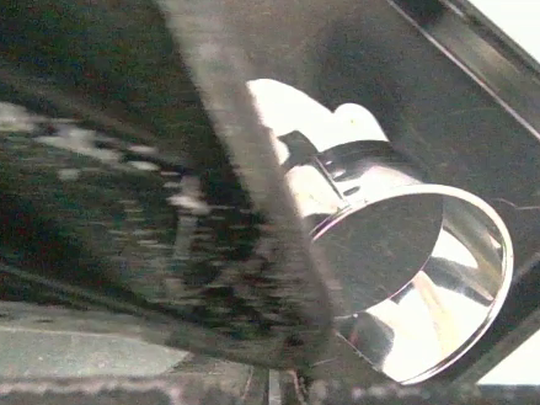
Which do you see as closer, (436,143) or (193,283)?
(193,283)

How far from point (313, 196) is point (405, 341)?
5.1 centimetres

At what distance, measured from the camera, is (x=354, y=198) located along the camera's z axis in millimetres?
129

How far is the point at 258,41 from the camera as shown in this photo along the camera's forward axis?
0.820 ft

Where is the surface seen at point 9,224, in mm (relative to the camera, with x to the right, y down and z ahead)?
(-30, 3, 61)

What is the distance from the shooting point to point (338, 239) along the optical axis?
12.9cm

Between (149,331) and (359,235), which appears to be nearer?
(149,331)

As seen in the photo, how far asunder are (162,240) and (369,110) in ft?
0.623

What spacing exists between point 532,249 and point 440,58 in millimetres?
92

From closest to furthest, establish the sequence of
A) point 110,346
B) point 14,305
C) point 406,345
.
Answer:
point 14,305 < point 406,345 < point 110,346

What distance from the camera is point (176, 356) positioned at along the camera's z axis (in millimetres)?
276

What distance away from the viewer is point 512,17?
221mm

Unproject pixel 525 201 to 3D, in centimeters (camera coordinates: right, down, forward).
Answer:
(11.0, 0.0, 22.6)

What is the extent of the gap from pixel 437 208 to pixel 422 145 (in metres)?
0.108

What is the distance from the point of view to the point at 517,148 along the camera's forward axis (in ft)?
0.738

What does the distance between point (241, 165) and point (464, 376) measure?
0.192m

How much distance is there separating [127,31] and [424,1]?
0.191 metres

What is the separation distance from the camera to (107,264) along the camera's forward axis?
0.065 metres

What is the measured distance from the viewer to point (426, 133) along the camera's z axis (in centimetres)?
23.4

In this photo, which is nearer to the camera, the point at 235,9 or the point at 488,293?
the point at 488,293

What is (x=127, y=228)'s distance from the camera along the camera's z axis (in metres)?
0.063

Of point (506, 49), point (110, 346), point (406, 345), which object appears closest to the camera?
point (406, 345)

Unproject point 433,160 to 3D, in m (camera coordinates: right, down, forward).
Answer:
(0.073, -0.018, 0.235)
